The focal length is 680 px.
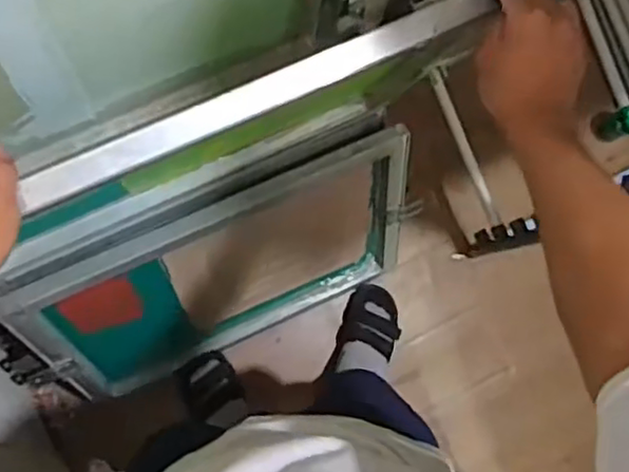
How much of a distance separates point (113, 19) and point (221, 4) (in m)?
0.14

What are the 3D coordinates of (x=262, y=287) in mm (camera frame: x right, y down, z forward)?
(-100, 99, 1301)

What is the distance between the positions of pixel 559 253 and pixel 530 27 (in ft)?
0.64

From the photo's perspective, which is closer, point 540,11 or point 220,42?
point 540,11

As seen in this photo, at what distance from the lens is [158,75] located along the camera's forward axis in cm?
92.2

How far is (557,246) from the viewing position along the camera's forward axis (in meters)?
0.47

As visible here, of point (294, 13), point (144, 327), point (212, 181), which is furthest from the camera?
point (144, 327)

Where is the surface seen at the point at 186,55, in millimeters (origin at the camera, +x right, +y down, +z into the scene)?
(-170, -239, 900)

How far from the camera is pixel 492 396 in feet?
4.77

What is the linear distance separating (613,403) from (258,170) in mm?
746

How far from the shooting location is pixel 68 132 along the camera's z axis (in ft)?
3.04

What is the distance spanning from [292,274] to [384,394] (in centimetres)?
42.4

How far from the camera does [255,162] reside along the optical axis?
102.1 centimetres

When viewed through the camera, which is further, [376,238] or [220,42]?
[376,238]

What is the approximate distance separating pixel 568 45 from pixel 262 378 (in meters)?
1.04

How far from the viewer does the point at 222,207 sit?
1048 millimetres

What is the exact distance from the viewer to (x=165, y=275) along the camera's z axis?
3.766 feet

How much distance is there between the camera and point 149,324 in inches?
49.06

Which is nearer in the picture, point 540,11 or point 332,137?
point 540,11

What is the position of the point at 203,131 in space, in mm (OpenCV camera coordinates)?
(-92, -86, 562)

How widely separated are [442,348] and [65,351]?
79.0 centimetres

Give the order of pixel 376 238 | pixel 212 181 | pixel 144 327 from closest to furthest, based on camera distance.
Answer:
pixel 212 181, pixel 144 327, pixel 376 238

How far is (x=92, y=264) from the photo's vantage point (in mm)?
1007
